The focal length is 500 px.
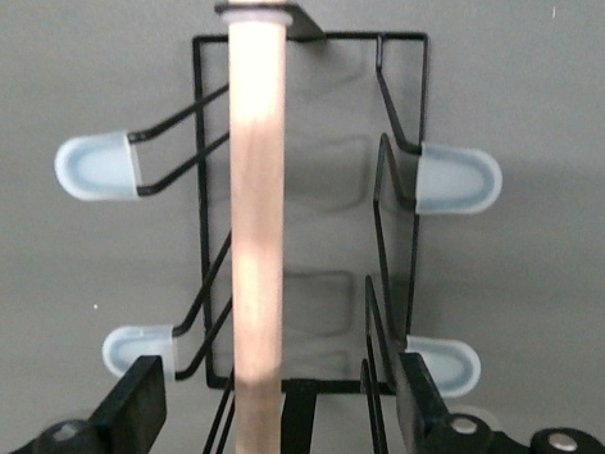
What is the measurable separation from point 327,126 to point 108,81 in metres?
0.13

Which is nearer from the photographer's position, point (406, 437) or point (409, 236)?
point (406, 437)

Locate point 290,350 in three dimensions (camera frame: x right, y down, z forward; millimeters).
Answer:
(-8, 83, 338)

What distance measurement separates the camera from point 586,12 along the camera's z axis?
0.26 meters

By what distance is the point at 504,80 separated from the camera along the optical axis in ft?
0.90

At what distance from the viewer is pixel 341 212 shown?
306mm

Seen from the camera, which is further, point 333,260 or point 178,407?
point 178,407

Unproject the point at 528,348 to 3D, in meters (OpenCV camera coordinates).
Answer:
(0.147, 0.079, 0.322)

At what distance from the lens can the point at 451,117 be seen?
283 millimetres

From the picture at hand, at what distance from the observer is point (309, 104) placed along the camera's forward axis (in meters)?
0.29

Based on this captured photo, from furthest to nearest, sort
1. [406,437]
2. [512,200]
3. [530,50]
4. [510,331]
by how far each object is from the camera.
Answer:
[510,331], [512,200], [530,50], [406,437]

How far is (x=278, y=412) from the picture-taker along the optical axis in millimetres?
152

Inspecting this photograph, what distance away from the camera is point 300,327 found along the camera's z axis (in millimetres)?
332

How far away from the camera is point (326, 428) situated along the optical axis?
354 millimetres

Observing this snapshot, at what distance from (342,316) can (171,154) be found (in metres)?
0.15

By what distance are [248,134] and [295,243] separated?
19.9 centimetres

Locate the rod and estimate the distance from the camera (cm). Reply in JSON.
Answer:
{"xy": [259, 150], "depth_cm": 12.0}

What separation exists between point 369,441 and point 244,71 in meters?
0.31
